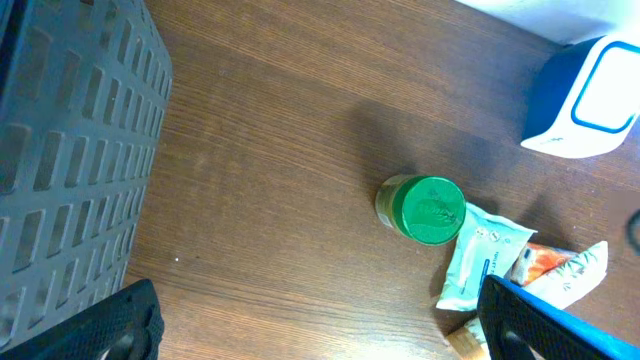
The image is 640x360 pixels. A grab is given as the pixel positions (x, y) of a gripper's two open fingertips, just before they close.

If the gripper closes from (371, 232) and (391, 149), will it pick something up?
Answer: No

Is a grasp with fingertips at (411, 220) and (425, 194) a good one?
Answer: No

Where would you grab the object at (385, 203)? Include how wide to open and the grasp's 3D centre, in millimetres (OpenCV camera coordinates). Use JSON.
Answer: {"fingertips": [[410, 248], [429, 167]], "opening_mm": 87, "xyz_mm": [103, 28, 337]}

